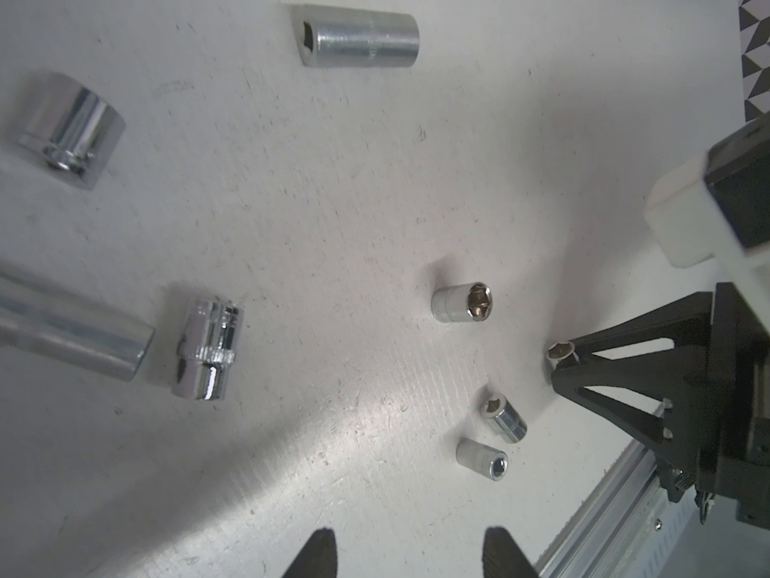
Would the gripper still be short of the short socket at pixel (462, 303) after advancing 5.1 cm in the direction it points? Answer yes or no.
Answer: yes
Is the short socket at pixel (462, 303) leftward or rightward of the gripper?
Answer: Looks like right.
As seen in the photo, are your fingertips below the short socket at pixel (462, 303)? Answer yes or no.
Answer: Yes.
